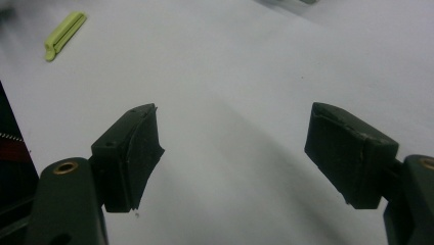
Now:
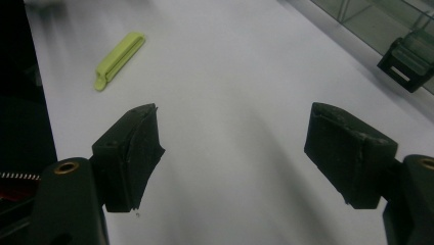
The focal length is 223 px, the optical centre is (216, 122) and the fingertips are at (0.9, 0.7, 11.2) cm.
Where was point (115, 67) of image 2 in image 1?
[62, 39]
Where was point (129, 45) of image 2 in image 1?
[72, 20]
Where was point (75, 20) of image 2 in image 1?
[24, 17]
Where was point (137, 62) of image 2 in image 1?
[82, 33]
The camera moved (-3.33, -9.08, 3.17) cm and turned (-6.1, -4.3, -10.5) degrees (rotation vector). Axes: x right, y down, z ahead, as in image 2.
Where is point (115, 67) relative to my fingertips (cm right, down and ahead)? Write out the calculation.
Match in image 1: (62, 39)
Lens distortion: small
With the camera's turn undone = (62, 39) rotated by (6.1, 4.3, 10.5) degrees = (98, -10)
Disparity in y = -10 - 67 = -77 px
Pixels from centre = -10 - 122 = -132 px
Depth = (focal length · move down - pixels from centre · move ahead) / disparity = (223 · (-9.08) - (-132) · 3.17) / (-77) = (-2024.84 - (-418.44)) / (-77) = -1606.4 / (-77) = 20.9 cm
Right of the camera = (x - centre x) · depth / focal length = (115 - 216) · 20.9 / 223 = -9.5 cm
Down from the camera = (y - centre y) · depth / focal length = (67 - 122) · 20.9 / 223 = -5.2 cm
From the fingertips = (right, down, depth) - fingertips = (-9.5, -5.2, 20.9) - (0.9, 0.7, 11.2) = (-10.4, -5.9, 9.7) cm
Would closing now pinch that exact spot? no
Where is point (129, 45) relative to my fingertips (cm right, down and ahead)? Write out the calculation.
Match in image 1: (72, 20)
Lens distortion: small
With the camera's turn undone = (72, 20) rotated by (6.1, 4.3, 10.5) degrees = (110, -29)
Disparity in y = -29 - 45 = -74 px
Pixels from centre = -29 - 122 = -151 px
Depth = (focal length · move down - pixels from centre · move ahead) / disparity = (223 · (-9.08) - (-151) · 3.17) / (-74) = (-2024.84 - (-478.67)) / (-74) = -1546.17 / (-74) = 20.9 cm
Right of the camera = (x - centre x) · depth / focal length = (129 - 216) · 20.9 / 223 = -8.2 cm
Down from the camera = (y - centre y) · depth / focal length = (45 - 122) · 20.9 / 223 = -7.2 cm
From the fingertips = (right, down, depth) - fingertips = (-8.2, -7.2, 20.9) - (0.9, 0.7, 11.2) = (-9.1, -7.9, 9.7) cm
Would closing now pinch that exact spot? no
